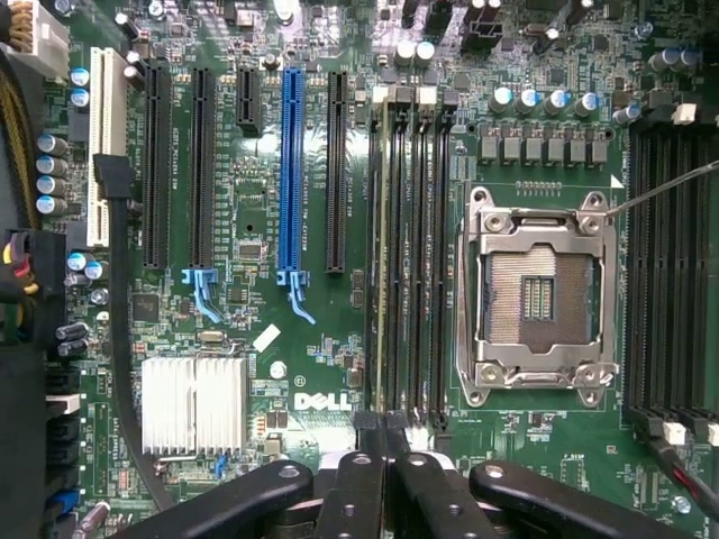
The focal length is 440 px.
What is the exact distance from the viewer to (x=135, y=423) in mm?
200

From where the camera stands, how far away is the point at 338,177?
20.3 cm

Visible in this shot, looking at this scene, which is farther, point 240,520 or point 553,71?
point 553,71

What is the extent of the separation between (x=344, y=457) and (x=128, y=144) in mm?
173

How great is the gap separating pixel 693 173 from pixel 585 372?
9.6 cm

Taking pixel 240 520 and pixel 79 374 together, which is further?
pixel 79 374

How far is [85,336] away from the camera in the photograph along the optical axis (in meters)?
0.203

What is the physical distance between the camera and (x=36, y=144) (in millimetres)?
195

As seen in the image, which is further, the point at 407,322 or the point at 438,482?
the point at 407,322

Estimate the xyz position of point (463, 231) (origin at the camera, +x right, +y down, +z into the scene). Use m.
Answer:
(0.048, -0.020, 0.203)

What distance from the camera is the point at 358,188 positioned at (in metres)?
0.206

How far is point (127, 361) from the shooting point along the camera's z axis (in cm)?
19.8

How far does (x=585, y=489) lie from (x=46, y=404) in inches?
9.88

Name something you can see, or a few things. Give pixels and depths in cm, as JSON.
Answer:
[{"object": "motherboard", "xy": [260, 170], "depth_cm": 20.5}]

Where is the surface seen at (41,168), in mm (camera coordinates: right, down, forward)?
(-140, -47, 193)

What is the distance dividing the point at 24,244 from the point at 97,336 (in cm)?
5.0

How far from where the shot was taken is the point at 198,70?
0.633 feet

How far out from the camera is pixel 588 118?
0.210 m
